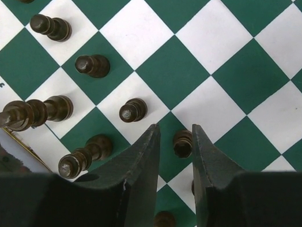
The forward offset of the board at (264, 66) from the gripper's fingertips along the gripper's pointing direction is 4.3 centimetres.
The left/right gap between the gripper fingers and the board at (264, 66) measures 5.9 centimetres right.
